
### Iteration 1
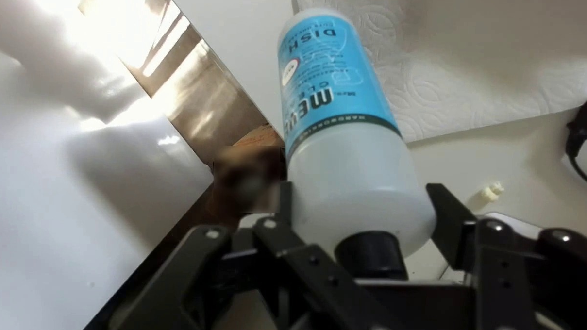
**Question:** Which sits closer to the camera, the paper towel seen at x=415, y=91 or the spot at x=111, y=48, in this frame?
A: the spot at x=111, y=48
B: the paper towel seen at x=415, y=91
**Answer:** B

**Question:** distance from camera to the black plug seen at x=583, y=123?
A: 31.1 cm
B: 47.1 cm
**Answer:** A

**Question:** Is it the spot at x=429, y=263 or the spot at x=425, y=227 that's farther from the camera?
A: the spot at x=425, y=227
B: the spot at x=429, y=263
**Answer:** B

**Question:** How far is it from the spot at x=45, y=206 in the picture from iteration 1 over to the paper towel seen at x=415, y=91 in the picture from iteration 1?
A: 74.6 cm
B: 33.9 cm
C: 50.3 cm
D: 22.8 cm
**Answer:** A

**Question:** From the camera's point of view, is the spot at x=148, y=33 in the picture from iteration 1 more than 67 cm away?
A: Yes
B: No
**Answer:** A


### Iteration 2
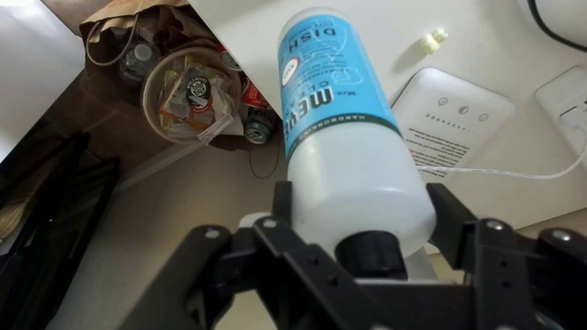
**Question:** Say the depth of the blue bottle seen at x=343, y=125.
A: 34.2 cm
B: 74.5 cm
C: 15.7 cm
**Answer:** C


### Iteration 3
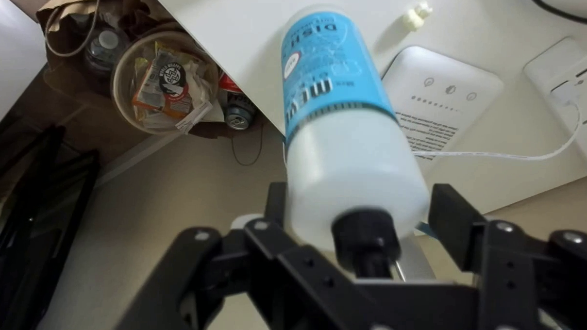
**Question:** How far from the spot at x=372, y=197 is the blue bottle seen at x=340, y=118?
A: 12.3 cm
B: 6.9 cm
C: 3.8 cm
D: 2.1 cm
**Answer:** C

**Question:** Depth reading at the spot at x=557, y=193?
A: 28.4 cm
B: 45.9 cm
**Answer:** B

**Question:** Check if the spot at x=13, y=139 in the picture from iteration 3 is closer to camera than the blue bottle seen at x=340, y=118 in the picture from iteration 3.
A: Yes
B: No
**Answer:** B

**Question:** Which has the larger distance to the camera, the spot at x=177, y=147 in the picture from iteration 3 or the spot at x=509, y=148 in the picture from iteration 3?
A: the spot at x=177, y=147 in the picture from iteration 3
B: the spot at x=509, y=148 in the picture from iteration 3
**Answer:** A

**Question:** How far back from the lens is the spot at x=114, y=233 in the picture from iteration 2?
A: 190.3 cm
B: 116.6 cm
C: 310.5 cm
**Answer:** B

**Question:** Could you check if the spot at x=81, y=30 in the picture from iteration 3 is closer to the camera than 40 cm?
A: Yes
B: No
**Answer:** B

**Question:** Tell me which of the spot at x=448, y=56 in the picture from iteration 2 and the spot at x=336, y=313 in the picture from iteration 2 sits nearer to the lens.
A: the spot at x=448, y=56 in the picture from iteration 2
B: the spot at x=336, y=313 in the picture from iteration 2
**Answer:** B

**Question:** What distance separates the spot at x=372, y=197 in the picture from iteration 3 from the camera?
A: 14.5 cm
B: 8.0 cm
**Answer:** A

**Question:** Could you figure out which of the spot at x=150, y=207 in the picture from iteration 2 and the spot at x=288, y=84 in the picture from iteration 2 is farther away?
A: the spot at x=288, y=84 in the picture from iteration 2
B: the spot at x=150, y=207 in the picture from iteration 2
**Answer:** B

